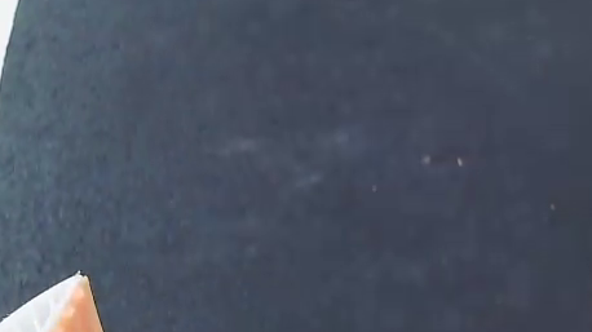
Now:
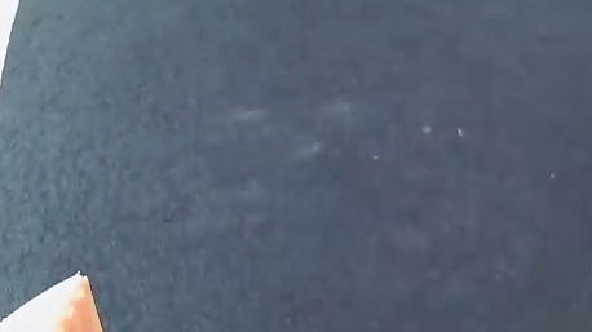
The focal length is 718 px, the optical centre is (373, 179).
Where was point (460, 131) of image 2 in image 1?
[460, 160]
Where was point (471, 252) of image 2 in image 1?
[469, 284]
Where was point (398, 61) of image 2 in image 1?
[397, 86]
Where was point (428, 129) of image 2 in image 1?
[427, 158]
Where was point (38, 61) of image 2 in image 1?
[33, 85]
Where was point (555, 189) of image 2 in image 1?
[554, 218]
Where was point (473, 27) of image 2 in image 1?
[473, 50]
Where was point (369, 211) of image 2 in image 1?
[366, 243]
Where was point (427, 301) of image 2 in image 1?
out of view
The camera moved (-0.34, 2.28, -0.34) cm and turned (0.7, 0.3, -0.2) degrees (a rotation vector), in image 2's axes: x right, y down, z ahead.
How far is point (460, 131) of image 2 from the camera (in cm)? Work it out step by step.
Match in image 1: (460, 160)
Lens distortion: small
Corrected for the turn = (460, 160) rotated by (-0.7, -0.3, 0.2) degrees = (456, 169)
Shift in y = 169 - 131 = 38 px
Pixels from centre = 169 - 179 = -10 px
Depth = (focal length * move down - pixels from centre * move ahead) / shift = (718 * 2.28 - (-10) * (-0.34)) / 38 = (1637.04 - 3.4) / 38 = 1633.64 / 38 = 43.0 cm
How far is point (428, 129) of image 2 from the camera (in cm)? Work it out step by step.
Match in image 1: (427, 158)
Lens distortion: small
Corrected for the turn = (427, 158) rotated by (-0.7, -0.3, 0.2) degrees = (423, 167)
Shift in y = 167 - 129 = 38 px
Pixels from centre = 167 - 179 = -12 px
Depth = (focal length * move down - pixels from centre * move ahead) / shift = (718 * 2.28 - (-12) * (-0.34)) / 38 = (1637.04 - 4.08) / 38 = 1632.96 / 38 = 43.0 cm
